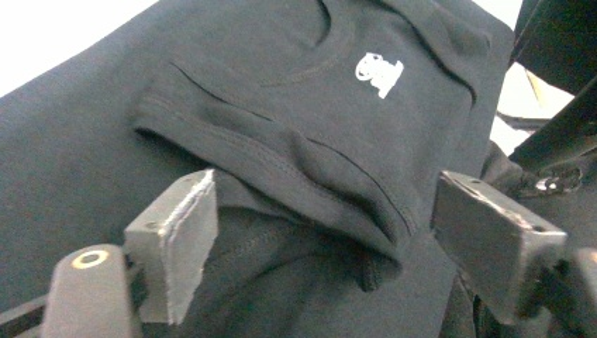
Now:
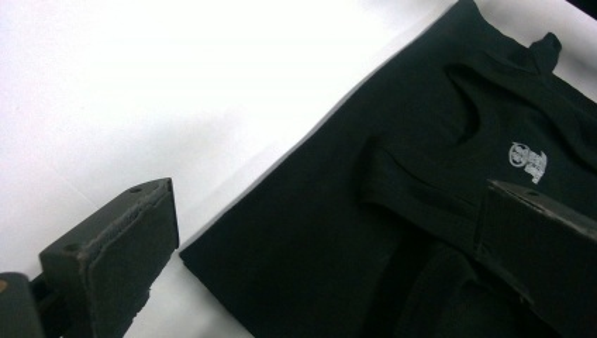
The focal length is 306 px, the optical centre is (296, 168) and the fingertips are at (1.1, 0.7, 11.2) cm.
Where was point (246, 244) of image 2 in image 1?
out of view
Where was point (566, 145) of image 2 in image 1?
[431, 54]
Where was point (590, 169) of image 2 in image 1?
[457, 80]
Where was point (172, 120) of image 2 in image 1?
out of view
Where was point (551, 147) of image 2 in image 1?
[411, 56]
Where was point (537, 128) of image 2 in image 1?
[397, 36]
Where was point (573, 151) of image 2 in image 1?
[438, 60]
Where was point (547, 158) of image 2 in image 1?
[402, 68]
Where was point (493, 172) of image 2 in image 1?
[332, 87]
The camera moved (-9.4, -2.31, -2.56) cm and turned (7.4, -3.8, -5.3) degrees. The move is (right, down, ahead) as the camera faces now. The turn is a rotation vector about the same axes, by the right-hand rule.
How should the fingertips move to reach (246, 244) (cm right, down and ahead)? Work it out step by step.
Same point in image 1: out of view, so can't triangulate
Estimated depth ≈ 14.2 cm
Right of the camera = (x − centre x) × depth ÷ focal length = (246 − 296) × 14.2 ÷ 306 = -2.3 cm
Down from the camera = (y − centre y) × depth ÷ focal length = (244 − 168) × 14.2 ÷ 306 = 3.5 cm
From the fingertips = (right, down, depth) − fingertips = (-2.3, 3.5, 14.2) − (1.1, 0.7, 11.2) = (-3.4, 2.8, 3.0) cm
Between the fingers? no
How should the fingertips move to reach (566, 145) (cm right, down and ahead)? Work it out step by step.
Same point in image 1: (431, 54)
Lens distortion: small
With the camera's turn undone = (431, 54) rotated by (-7.4, 3.8, 5.3) degrees = (459, 108)
Shift in x = 459 − 566 = -107 px
Pixels from centre = 459 − 296 = 163 px
Depth = (focal length × move right − pixels from centre × move ahead) ÷ shift = (306 × (-9.4) − 163 × (-2.56)) ÷ (-107) = (-2876.4 − (-417.28)) ÷ (-107) = -2459.12 ÷ (-107) = 23.0 cm
Right of the camera ≈ 20.5 cm
Down from the camera ≈ -1.7 cm
From the fingertips = (right, down, depth) − fingertips = (20.5, -1.7, 23.0) − (1.1, 0.7, 11.2) = (19.4, -2.4, 11.8) cm
Between the fingers? no
